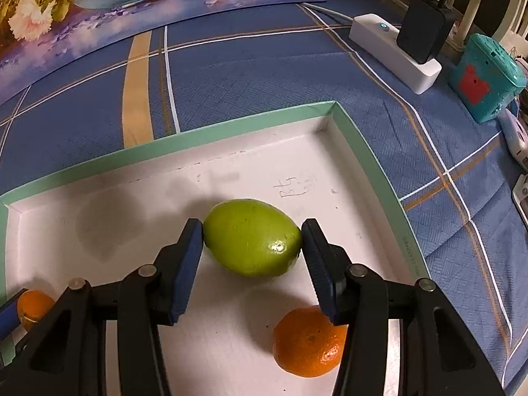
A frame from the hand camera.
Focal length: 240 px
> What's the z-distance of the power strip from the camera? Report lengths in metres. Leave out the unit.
0.211
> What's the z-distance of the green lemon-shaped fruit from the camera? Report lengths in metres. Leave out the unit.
0.102
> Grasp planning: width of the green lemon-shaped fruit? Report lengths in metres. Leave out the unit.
0.046
